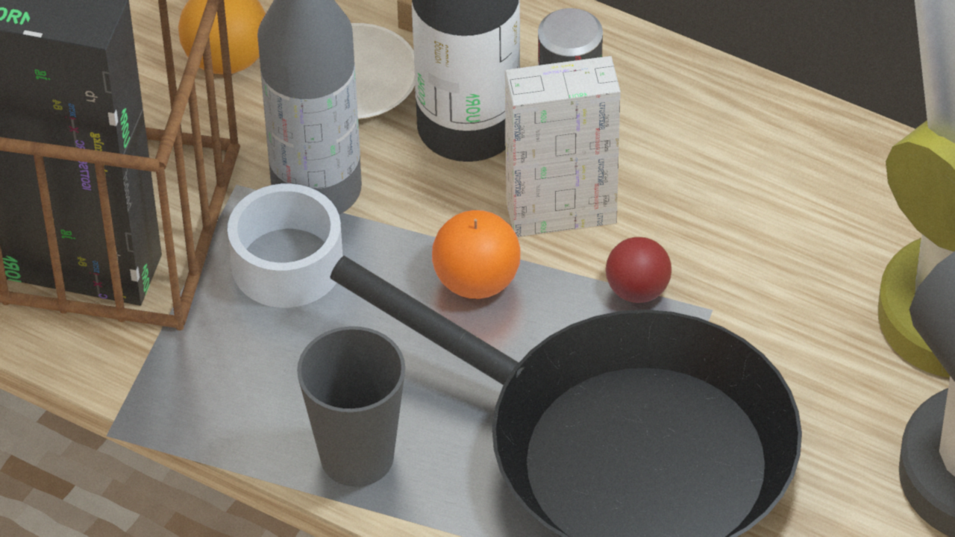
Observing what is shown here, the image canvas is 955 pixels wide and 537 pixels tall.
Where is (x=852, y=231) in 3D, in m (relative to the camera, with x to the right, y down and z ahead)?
(0.309, -0.030, 2.944)

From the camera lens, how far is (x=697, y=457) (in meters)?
2.79

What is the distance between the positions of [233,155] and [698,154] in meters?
0.39

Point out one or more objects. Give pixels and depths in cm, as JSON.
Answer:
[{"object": "pan", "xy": [627, 419], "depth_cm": 281.9}, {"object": "box", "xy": [562, 145], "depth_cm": 286.4}]

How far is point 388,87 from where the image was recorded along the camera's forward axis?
3046 mm

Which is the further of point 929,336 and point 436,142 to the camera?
point 436,142

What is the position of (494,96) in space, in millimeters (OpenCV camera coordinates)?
(14, -142, 2943)

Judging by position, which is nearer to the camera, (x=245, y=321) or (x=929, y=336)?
(x=929, y=336)

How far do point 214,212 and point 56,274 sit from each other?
159 millimetres

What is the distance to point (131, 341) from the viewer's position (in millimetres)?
2881

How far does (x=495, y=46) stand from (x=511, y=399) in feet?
0.99

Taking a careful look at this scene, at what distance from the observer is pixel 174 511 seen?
153.90 inches

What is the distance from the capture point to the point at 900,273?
2870 millimetres

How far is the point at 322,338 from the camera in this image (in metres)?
2.74

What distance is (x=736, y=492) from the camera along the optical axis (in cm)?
277.3

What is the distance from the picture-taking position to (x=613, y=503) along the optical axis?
276.8 cm

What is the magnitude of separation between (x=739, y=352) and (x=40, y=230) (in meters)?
0.57
